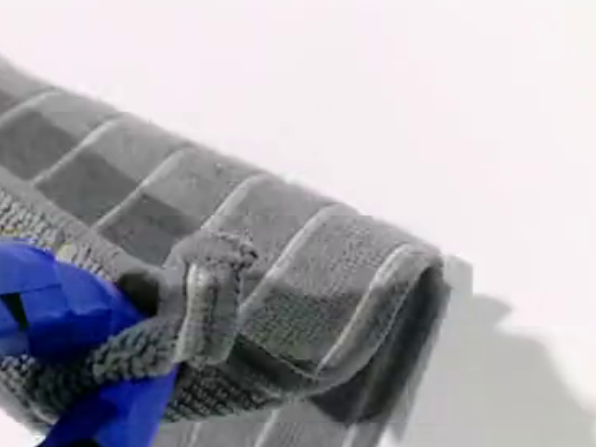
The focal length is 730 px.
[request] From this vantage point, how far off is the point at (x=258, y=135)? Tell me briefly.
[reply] I'd estimate 19.9 cm.
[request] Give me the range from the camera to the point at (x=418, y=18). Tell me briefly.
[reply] 17.9 cm from the camera.
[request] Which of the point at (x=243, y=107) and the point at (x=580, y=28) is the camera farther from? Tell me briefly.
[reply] The point at (x=243, y=107), by depth.
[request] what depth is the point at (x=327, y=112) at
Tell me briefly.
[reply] Estimated at 19.1 cm.
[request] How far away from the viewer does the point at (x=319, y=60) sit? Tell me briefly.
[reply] It's about 19.0 cm away.
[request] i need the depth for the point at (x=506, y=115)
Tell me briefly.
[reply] The point at (x=506, y=115) sits about 17.4 cm away.
